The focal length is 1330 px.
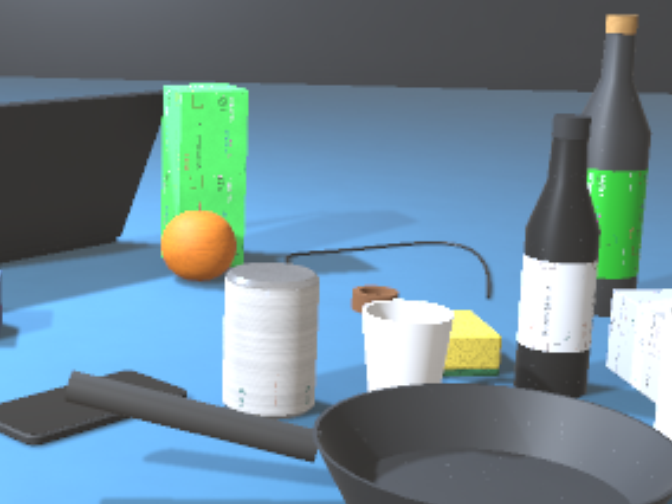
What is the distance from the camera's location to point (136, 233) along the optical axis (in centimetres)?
168.0

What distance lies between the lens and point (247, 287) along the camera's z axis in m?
1.012

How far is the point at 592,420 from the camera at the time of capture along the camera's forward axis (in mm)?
968

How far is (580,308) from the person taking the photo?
3.635 ft

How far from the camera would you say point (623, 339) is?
1.182 meters

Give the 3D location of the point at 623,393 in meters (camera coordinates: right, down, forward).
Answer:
(0.240, 0.119, 1.145)

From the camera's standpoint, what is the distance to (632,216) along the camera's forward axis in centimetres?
137.0

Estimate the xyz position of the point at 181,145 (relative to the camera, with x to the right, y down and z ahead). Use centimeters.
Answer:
(-17.1, -11.8, 146.5)

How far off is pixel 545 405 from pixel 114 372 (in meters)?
0.368

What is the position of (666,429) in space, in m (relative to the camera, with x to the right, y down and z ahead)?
(0.243, 0.131, 1.015)

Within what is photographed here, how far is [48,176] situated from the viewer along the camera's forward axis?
4.791 feet

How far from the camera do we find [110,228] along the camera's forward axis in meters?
1.598

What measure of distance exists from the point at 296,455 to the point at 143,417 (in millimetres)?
105

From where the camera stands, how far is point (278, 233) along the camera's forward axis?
171.8 cm
